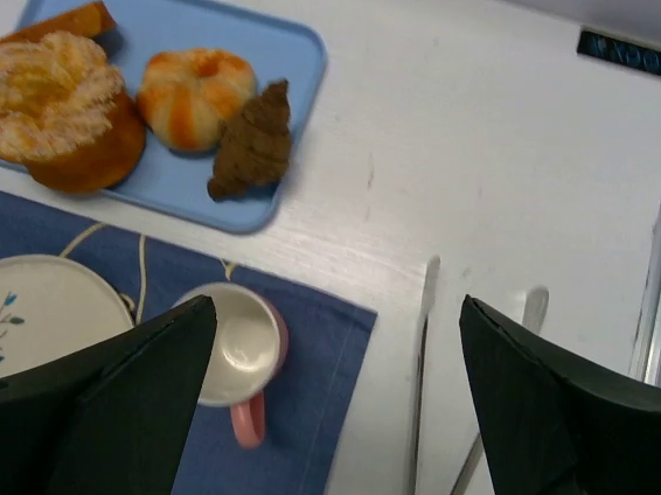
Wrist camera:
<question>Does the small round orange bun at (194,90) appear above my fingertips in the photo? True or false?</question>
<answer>True.</answer>
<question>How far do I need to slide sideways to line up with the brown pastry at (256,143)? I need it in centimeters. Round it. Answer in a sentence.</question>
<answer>For the fingers to line up with the brown pastry at (256,143), the hand should shift 8 cm to the left.</answer>
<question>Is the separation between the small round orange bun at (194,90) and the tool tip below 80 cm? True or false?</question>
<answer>true</answer>
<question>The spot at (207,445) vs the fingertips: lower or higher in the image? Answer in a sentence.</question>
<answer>The spot at (207,445) is lower in the image.</answer>
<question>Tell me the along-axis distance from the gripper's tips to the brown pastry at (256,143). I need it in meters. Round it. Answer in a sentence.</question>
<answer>The remaining forward travel before the fingers are even with the brown pastry at (256,143) is 0.23 m.</answer>
